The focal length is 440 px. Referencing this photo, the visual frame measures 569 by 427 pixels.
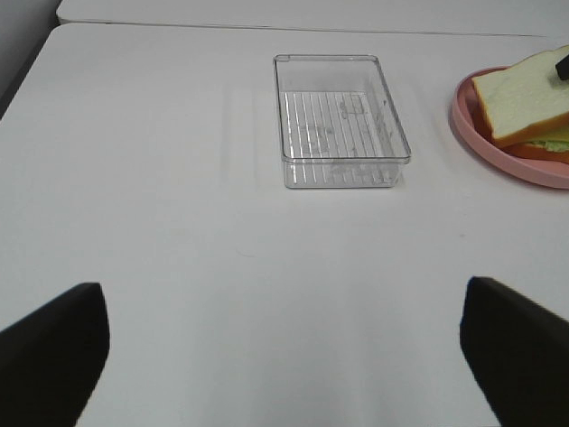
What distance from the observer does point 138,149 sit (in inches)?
19.48

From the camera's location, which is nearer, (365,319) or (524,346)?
(524,346)

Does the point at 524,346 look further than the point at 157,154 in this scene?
No

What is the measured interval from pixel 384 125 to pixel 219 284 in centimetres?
26.9

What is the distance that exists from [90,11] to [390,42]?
0.458 m

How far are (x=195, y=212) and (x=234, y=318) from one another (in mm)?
121

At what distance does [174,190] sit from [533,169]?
37.4 centimetres

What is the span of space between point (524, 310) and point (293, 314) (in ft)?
0.963

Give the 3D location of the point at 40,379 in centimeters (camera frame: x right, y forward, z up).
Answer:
(-4.9, 9.1, -3.3)

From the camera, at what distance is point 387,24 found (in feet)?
2.305

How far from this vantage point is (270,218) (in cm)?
44.5

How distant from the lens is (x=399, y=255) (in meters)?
0.426

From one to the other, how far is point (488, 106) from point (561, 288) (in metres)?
0.223

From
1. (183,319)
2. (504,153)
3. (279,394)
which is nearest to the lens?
(279,394)

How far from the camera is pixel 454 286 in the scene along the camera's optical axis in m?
0.408

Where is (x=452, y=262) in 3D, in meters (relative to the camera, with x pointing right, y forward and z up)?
(0.159, 0.425, -0.046)

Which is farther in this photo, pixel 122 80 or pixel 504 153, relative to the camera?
pixel 122 80

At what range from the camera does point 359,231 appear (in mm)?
442

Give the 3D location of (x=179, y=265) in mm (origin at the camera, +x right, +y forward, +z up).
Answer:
(-95, 405, -47)

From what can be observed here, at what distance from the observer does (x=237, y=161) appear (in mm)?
493

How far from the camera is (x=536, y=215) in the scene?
0.468 m

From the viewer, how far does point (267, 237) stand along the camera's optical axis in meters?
0.431

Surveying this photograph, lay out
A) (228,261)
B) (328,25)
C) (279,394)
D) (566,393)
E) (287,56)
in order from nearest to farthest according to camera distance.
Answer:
(566,393)
(279,394)
(228,261)
(287,56)
(328,25)
